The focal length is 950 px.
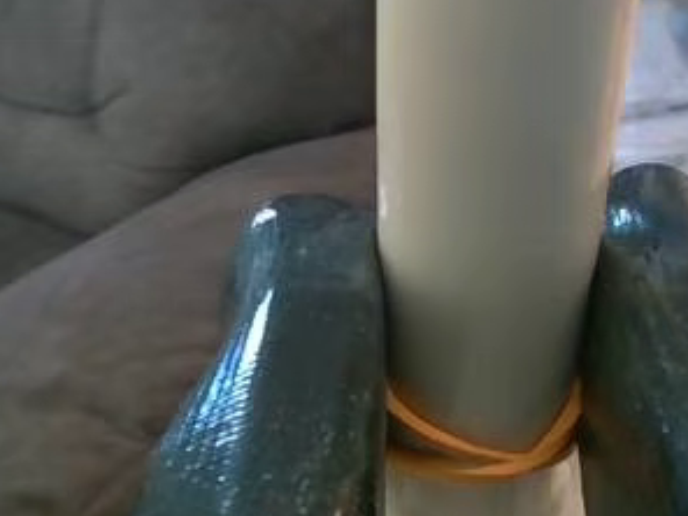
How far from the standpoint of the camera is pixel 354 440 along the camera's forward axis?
6.5 cm

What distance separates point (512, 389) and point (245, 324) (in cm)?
2.6

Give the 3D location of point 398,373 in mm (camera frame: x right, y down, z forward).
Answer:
(5, 11, 89)

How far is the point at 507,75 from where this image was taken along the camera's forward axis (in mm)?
69

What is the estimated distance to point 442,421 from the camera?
0.089m

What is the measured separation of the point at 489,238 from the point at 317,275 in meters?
0.014

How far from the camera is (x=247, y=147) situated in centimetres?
79.5

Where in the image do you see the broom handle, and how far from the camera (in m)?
[510, 98], 0.070 m

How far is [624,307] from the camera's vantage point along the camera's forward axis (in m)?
0.075

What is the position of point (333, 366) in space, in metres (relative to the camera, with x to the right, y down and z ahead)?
(-0.001, 0.008, 0.069)

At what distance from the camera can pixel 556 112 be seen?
7.1cm

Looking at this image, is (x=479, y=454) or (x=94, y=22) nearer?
(x=479, y=454)

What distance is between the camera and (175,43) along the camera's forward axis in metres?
0.813

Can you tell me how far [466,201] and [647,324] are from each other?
0.056 ft

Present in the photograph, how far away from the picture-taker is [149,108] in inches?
32.95

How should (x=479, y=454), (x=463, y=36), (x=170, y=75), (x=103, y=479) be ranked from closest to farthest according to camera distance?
(x=463, y=36)
(x=479, y=454)
(x=103, y=479)
(x=170, y=75)

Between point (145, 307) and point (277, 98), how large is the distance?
0.234 meters

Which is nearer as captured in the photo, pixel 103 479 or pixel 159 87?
pixel 103 479
